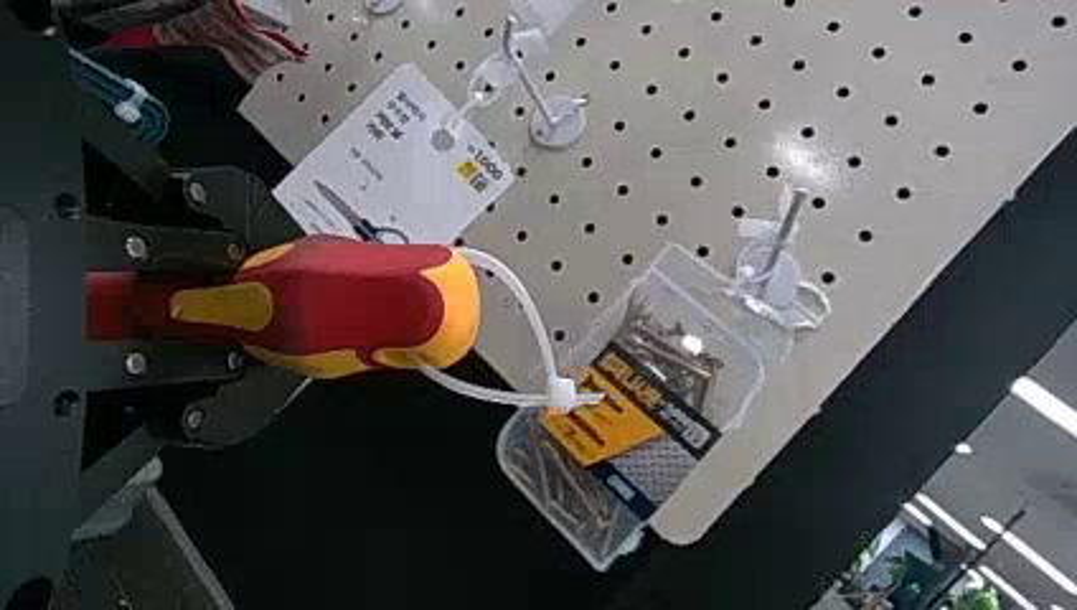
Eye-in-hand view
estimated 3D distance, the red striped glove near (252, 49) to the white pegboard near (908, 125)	35.9 cm.
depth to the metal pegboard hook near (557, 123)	33.5 cm.
